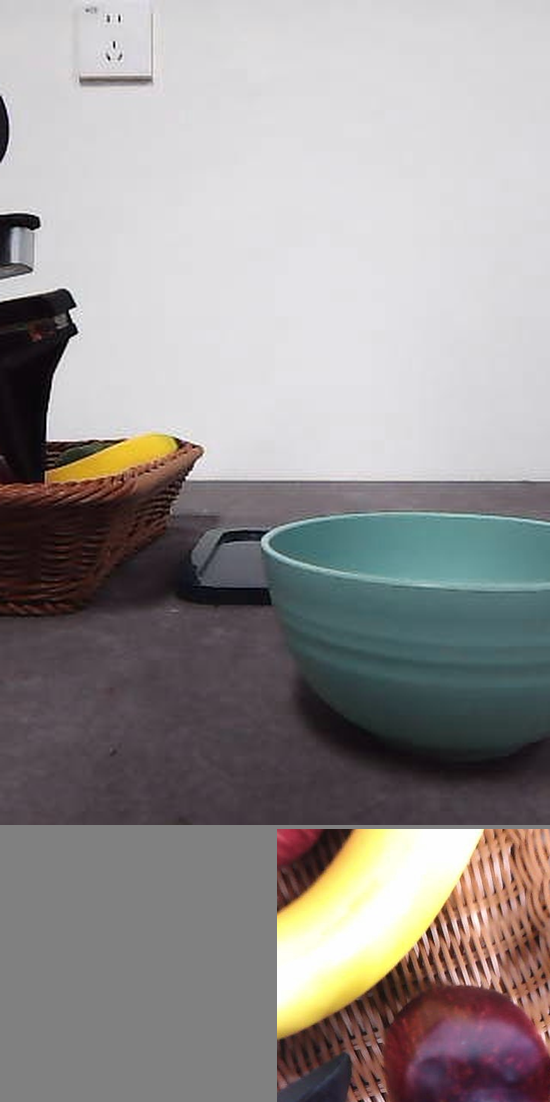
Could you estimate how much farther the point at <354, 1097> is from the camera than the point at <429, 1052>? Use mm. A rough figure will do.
55 mm.
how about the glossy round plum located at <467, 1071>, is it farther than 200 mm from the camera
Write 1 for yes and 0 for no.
0
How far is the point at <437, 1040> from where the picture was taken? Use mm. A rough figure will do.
106 mm.
